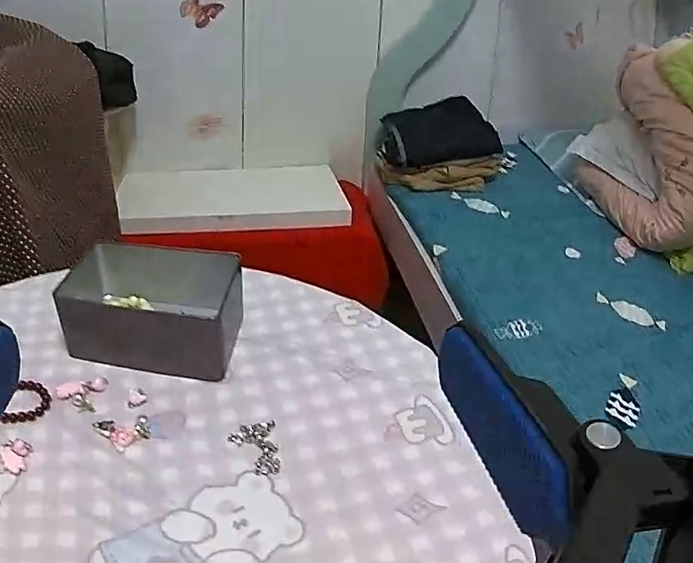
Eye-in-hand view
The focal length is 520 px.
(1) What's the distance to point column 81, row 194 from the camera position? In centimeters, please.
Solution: 96.8
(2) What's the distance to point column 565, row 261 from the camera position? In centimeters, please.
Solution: 112.2
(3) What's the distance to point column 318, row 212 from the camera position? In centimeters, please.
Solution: 132.6
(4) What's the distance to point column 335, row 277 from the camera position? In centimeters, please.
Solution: 140.0
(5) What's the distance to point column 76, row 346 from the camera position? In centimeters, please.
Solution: 40.2
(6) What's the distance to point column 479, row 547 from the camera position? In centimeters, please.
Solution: 30.6
